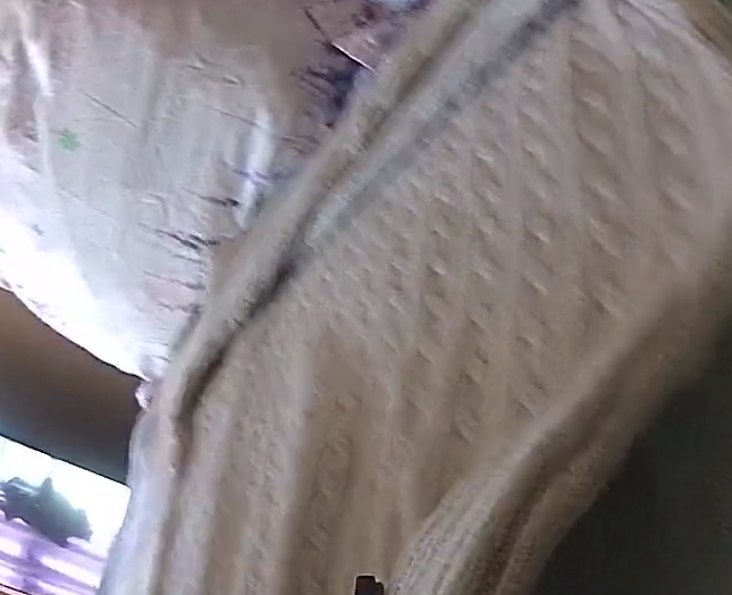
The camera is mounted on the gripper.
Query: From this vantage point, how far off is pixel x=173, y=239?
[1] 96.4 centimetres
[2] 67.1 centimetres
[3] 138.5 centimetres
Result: [2]
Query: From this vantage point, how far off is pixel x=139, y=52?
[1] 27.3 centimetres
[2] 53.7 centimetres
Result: [2]
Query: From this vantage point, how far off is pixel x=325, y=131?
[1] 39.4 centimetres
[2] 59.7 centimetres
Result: [2]
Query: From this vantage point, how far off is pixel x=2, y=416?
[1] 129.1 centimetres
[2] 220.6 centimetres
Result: [1]
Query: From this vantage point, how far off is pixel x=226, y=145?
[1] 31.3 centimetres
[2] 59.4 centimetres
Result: [2]
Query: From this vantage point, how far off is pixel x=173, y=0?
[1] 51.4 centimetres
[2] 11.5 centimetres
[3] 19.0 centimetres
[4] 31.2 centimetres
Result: [1]
